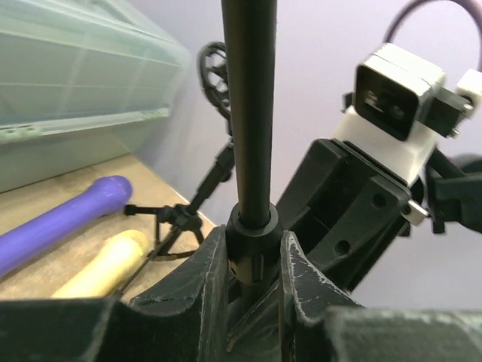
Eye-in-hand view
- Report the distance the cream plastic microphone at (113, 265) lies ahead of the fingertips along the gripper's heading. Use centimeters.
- 7.6 centimeters ahead.
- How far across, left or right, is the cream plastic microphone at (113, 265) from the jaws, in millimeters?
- Estimate: 157 millimeters left.
